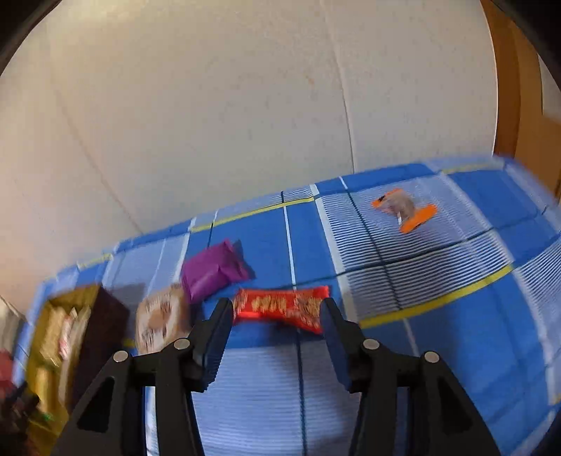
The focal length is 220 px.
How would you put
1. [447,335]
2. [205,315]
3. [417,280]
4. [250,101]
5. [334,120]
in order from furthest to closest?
[334,120] → [250,101] → [205,315] → [417,280] → [447,335]

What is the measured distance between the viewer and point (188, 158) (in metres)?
0.271

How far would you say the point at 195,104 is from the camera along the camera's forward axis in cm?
21.9

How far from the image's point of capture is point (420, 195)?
0.662ft

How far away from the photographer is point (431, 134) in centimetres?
25.0

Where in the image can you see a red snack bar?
[280, 307]

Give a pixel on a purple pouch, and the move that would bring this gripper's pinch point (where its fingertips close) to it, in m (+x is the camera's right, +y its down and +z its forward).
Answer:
(212, 270), offset (-0.057, -0.014, 0.054)

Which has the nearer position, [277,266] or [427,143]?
[277,266]

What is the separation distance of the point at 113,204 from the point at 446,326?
477 millimetres

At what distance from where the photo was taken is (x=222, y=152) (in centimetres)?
27.1

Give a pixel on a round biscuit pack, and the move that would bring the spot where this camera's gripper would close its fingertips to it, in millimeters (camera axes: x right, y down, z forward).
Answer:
(163,315), offset (-101, 27, 36)

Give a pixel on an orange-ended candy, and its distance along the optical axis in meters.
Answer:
(403, 208), 0.177 meters

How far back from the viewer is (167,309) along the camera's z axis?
0.169 meters

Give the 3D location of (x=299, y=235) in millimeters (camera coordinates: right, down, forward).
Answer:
(24, -9, 215)

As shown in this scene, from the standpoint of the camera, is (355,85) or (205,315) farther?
(355,85)

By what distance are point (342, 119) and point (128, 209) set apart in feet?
1.222

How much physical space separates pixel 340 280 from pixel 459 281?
106 millimetres

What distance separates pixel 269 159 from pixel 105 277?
323mm

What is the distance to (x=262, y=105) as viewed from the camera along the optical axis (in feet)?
0.756

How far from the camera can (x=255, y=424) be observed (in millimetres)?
108

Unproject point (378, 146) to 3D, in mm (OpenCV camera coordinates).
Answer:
(152, -145, 272)
